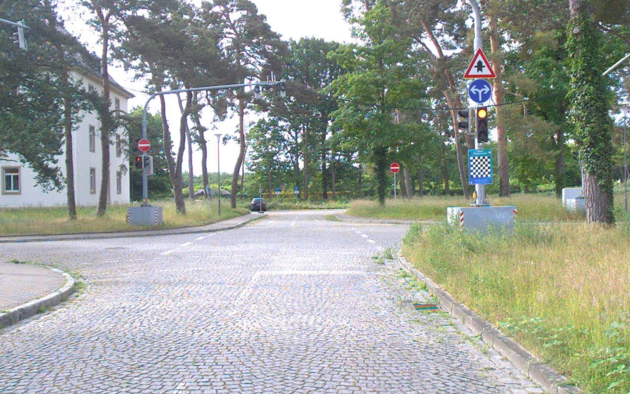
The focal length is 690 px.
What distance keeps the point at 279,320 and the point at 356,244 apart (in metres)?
12.9

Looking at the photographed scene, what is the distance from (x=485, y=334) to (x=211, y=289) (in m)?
5.10

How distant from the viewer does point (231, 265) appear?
51.6 feet

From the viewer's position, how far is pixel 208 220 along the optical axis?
1603 inches

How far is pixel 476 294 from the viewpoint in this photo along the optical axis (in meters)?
9.58

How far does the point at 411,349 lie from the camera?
6947 millimetres

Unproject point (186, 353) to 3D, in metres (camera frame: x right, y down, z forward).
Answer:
(-1.23, 1.42, 6.63)

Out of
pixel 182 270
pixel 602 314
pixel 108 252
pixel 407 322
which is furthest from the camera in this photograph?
pixel 108 252

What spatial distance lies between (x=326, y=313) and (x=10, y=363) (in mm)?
3742

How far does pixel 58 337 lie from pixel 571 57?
15.1 m

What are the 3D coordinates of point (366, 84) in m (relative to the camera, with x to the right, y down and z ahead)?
(3.33, -6.90, 44.50)

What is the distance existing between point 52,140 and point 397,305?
24.6m

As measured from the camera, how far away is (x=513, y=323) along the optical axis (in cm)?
720

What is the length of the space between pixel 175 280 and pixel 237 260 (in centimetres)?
366

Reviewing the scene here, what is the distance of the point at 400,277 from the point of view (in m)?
13.2

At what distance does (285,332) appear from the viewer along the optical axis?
25.1 ft

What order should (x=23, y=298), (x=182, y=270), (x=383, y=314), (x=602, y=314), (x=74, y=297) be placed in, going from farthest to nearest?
(x=182, y=270)
(x=74, y=297)
(x=23, y=298)
(x=383, y=314)
(x=602, y=314)

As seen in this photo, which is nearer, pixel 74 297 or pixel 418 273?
pixel 74 297

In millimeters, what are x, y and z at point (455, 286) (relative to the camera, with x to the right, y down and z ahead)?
(2153, 1310, 10518)

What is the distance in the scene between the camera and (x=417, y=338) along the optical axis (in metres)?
7.49

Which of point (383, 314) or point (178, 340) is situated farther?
point (383, 314)

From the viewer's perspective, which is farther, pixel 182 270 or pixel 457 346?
pixel 182 270

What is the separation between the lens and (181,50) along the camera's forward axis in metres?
39.1
